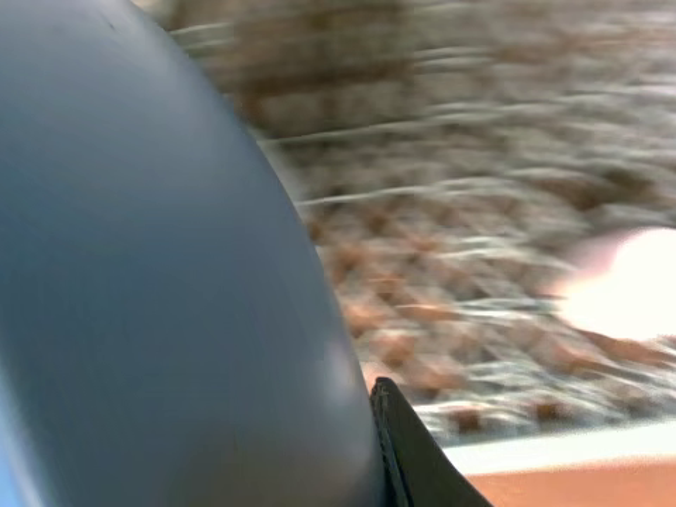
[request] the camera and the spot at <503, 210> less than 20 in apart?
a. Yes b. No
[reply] a.
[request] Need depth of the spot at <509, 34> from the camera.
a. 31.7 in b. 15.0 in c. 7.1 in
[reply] b.
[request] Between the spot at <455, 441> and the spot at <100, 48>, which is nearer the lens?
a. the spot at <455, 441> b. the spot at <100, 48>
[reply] b.
